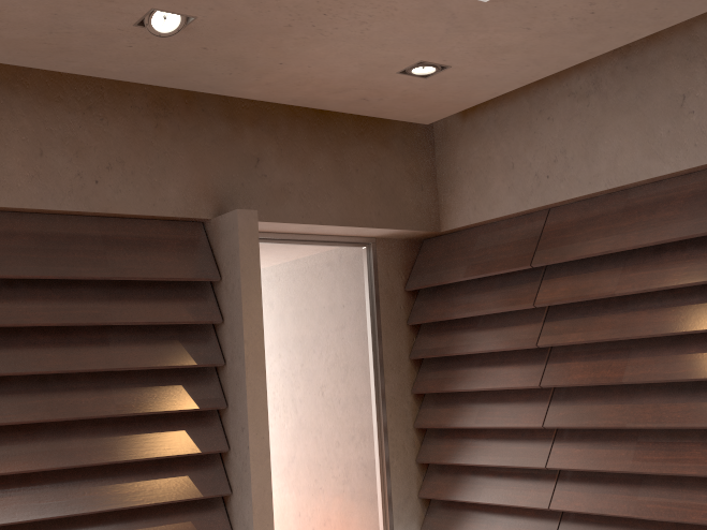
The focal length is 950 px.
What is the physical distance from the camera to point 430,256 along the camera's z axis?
5.24 meters

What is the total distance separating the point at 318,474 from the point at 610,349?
1641 millimetres

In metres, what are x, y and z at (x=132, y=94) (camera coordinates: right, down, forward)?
(-0.97, -0.74, 4.25)

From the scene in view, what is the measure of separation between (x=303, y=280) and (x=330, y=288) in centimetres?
18

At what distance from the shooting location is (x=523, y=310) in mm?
4650

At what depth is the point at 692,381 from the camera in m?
3.83

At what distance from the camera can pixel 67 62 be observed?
3.72 m

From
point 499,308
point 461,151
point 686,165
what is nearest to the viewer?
point 686,165

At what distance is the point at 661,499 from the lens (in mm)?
3867

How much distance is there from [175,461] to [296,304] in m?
1.13

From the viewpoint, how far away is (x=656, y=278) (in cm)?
390

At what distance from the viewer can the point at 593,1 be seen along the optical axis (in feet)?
11.1

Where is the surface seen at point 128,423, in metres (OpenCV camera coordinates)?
(-0.95, 0.67, 4.03)

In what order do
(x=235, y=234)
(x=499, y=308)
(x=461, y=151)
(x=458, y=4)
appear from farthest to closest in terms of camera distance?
1. (x=461, y=151)
2. (x=499, y=308)
3. (x=235, y=234)
4. (x=458, y=4)

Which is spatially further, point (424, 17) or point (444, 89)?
point (444, 89)

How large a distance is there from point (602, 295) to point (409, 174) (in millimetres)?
1392

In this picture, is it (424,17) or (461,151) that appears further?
(461,151)

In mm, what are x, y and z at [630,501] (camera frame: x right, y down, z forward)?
(1183, 1011, 3984)

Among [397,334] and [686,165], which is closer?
[686,165]

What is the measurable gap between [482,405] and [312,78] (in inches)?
73.6

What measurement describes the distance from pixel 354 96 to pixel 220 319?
1.17 metres

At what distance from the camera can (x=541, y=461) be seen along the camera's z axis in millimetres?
4393

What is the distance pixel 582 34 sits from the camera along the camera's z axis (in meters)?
3.70
